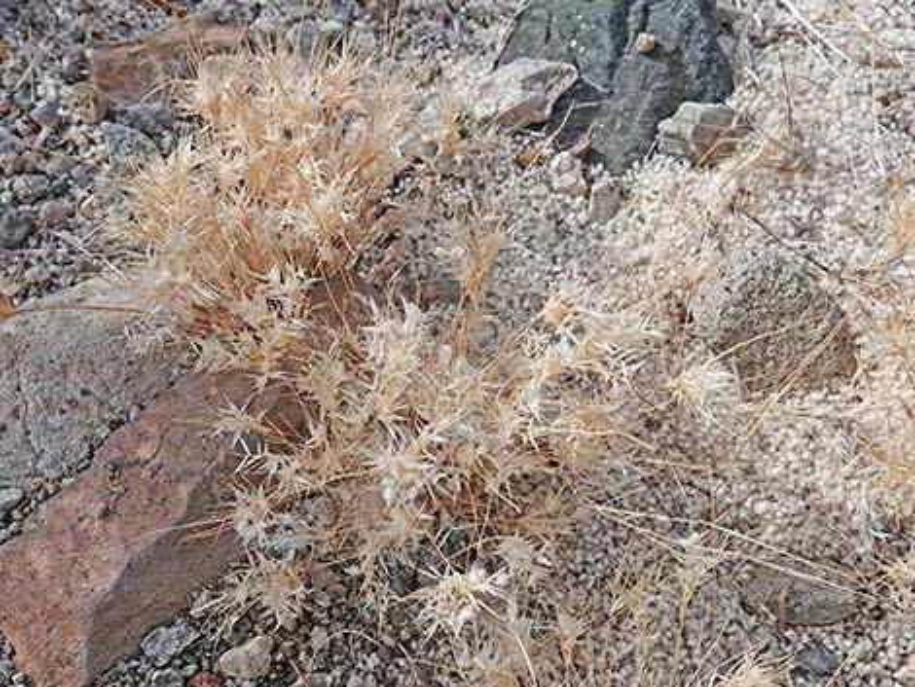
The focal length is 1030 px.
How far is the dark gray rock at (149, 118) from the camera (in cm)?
38.1
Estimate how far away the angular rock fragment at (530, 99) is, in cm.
39.8
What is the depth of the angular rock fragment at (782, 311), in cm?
35.4
